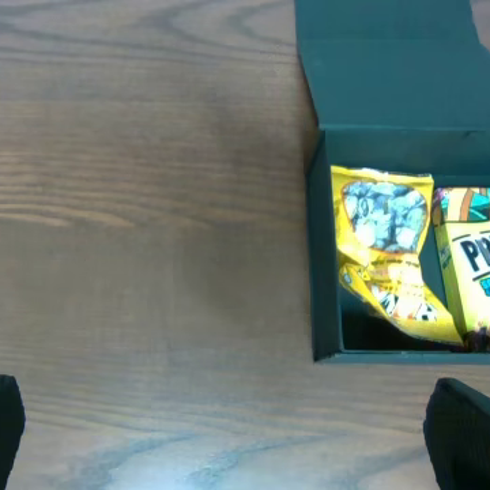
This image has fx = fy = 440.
Q1. Identify whether the yellow candy bag seen at 381,199 is left or right of the gripper in the image. Answer in JSON.
A1. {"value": "right"}

Q2. How far is the yellow candy bag seen at 381,199 from where the picture was taken, in centimeters? Answer in JSON.
A2. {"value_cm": 38.5}

